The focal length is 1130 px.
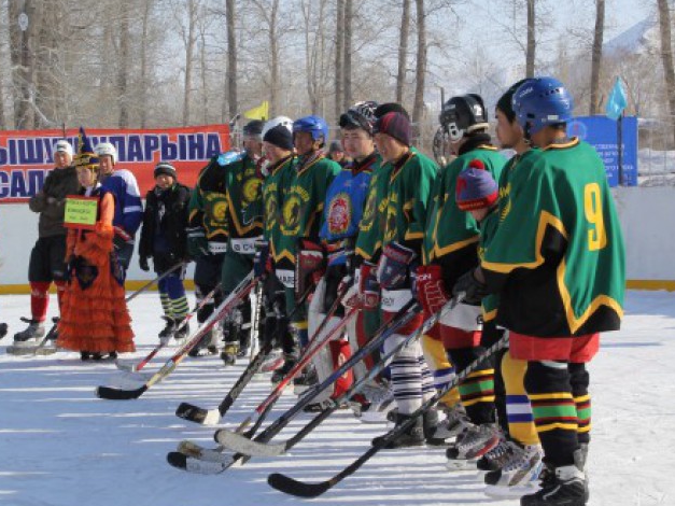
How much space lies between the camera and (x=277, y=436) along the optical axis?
18.1 feet

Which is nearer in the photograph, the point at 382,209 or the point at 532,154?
the point at 532,154

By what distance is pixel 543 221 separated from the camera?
151 inches

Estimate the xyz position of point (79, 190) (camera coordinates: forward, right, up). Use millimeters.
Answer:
(8913, -2051, 500)

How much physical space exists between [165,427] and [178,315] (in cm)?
330

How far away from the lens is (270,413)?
6.02 meters

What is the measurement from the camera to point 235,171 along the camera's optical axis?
7.76 meters

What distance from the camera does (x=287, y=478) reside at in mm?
4269

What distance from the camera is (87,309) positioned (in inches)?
316

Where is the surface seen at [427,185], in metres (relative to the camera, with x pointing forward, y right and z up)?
(4.94, 0.39, 0.29)

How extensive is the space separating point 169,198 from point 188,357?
4.82ft

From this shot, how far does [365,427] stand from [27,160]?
9209 millimetres

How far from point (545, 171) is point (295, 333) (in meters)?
2.99

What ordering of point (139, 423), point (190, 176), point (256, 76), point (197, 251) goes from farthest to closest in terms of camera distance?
point (256, 76) → point (190, 176) → point (197, 251) → point (139, 423)

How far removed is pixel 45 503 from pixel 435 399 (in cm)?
157

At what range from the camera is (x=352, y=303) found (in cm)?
533

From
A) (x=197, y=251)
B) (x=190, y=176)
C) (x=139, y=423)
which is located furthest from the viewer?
(x=190, y=176)

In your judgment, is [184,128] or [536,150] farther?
[184,128]

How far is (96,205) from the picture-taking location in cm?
807

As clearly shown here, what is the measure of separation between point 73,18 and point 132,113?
4.10 meters

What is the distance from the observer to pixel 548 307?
387 cm

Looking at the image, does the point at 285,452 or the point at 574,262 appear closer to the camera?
the point at 574,262

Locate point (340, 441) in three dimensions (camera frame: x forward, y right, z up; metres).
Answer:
(5.38, 0.01, -0.89)
